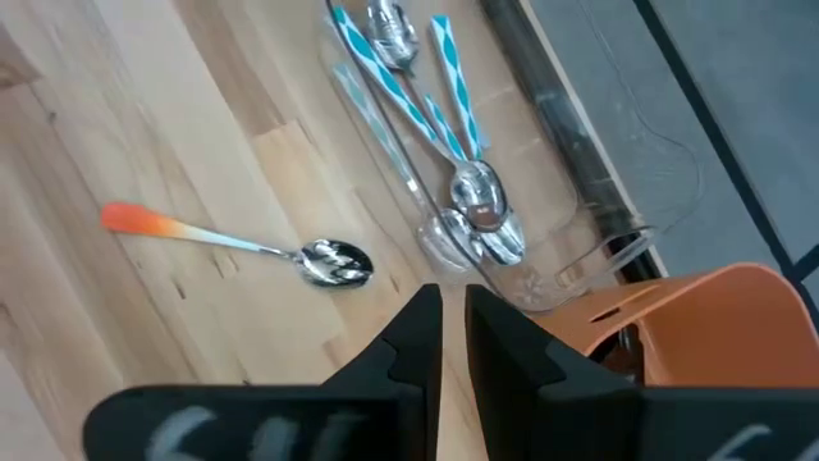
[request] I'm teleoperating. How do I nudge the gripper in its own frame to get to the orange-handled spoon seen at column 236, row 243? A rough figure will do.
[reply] You'd move 13 centimetres left, 5 centimetres down and 16 centimetres forward.
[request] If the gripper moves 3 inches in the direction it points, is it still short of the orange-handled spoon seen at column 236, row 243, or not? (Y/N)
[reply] Y
